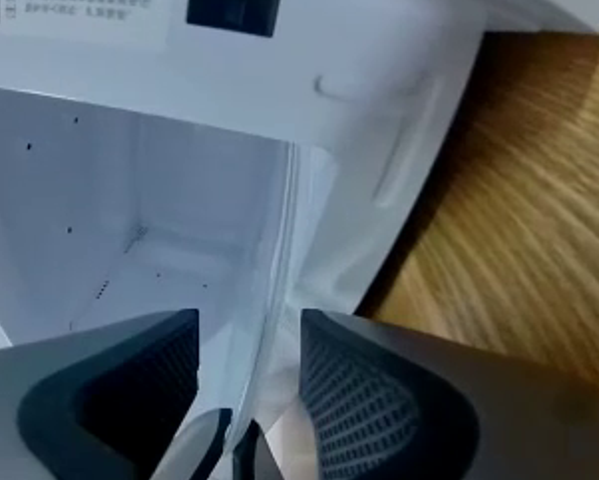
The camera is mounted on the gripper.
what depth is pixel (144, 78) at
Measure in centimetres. 6.6 centimetres
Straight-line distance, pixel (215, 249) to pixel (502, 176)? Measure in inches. 15.3 inches
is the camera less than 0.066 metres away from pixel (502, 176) no
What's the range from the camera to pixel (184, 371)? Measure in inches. 3.9 inches
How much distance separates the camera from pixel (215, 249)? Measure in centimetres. 42.6 centimetres
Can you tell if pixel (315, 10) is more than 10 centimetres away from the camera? no
